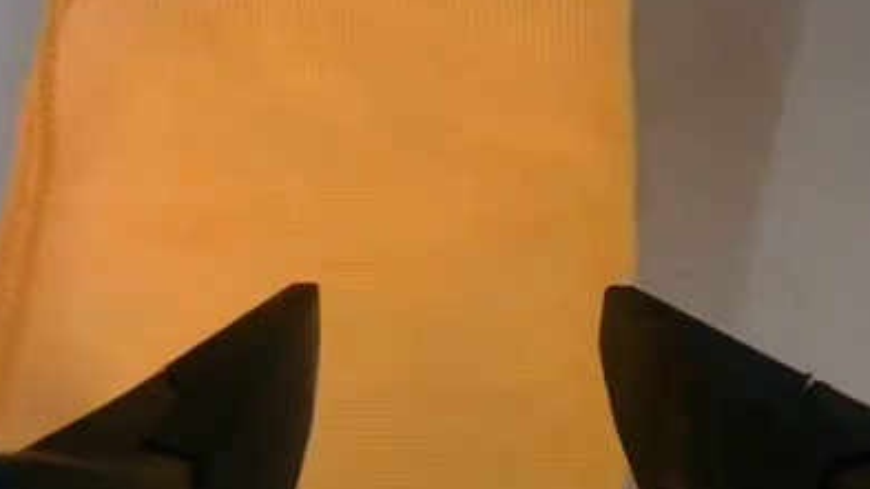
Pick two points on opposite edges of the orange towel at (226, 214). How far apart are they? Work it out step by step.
Actual size ≈ 15.3 cm
Edge pixels: (5, 214), (629, 214)
Size in pixels = 629 - 5 = 624 px
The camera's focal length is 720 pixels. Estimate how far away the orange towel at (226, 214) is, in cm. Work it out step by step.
Distance = focal length × actual size / size in pixels = 720 × 15.3 / 624 = 17.7 cm
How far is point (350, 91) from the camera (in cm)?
18.0
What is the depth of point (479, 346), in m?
0.16
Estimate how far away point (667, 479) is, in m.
0.08
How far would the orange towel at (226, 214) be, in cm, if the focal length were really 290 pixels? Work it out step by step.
Distance = focal length × actual size / size in pixels = 290 × 15.3 / 624 = 7.1 cm
